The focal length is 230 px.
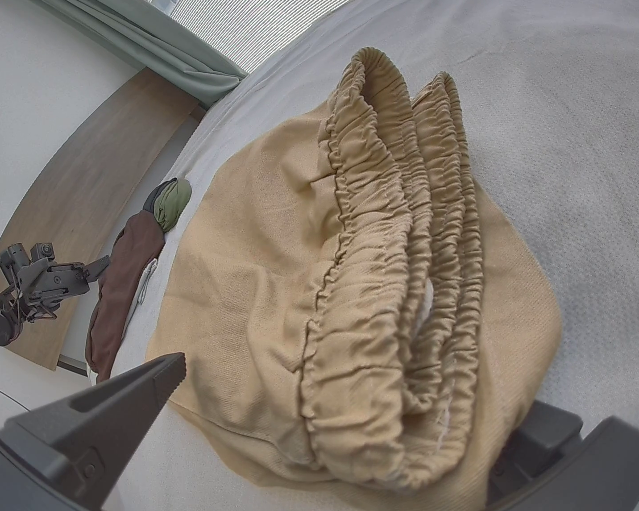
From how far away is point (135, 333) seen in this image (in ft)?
0.947

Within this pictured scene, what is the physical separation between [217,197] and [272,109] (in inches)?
9.40

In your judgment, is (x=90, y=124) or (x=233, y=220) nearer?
(x=233, y=220)

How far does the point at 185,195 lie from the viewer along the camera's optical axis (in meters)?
0.404

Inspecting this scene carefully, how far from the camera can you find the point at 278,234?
12.2cm

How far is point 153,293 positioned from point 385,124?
1.249 feet

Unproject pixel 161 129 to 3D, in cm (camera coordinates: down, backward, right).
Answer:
(-63.2, -90.2, -78.3)

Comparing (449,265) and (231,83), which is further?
(231,83)

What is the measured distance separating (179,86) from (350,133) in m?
1.390

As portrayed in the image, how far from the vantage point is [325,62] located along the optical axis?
28.7 centimetres

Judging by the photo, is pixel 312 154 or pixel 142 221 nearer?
pixel 312 154

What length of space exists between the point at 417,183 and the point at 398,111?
34mm

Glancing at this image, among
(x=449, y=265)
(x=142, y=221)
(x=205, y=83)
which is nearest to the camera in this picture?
(x=449, y=265)

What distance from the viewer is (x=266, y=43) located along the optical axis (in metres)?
0.850

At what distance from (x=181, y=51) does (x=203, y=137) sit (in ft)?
2.295

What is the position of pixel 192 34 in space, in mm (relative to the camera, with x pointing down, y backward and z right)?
(-1064, -720, -578)

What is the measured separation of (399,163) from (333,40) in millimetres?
446

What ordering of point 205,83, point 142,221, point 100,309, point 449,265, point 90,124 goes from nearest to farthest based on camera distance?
point 449,265 < point 100,309 < point 142,221 < point 90,124 < point 205,83

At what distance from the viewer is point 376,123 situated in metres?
0.081

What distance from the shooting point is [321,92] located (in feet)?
0.773

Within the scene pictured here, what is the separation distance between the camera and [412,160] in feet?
0.273

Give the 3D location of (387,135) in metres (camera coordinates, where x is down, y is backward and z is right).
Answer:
(-0.048, -0.086, 0.029)

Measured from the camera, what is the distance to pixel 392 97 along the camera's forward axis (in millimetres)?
85
